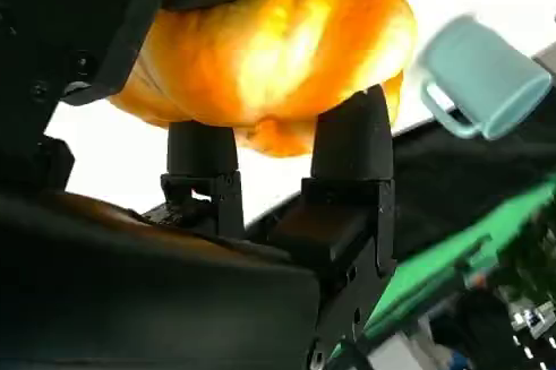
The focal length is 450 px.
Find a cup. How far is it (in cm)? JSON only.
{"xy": [492, 82], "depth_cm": 38.8}
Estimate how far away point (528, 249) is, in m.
3.826
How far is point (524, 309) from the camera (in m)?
3.920
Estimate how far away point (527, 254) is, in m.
3.830
